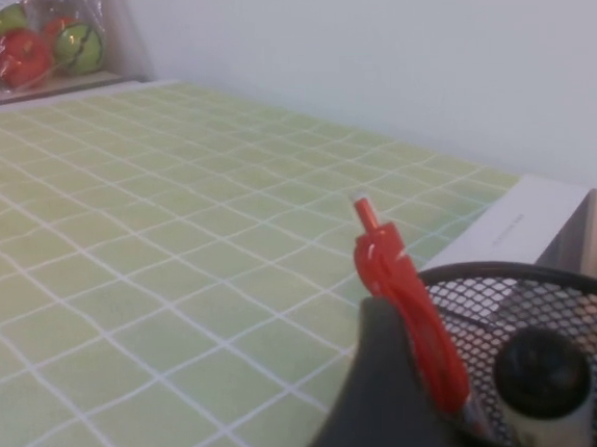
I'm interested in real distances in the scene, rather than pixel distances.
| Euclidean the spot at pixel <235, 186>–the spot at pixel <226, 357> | 235 mm |
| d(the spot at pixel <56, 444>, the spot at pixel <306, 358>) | 121 mm |
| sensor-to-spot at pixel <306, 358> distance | 316 mm |
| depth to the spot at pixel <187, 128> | 680 mm |
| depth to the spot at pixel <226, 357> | 314 mm |
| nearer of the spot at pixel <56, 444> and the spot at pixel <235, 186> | the spot at pixel <56, 444> |
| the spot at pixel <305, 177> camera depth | 551 mm |
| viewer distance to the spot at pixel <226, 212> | 479 mm |
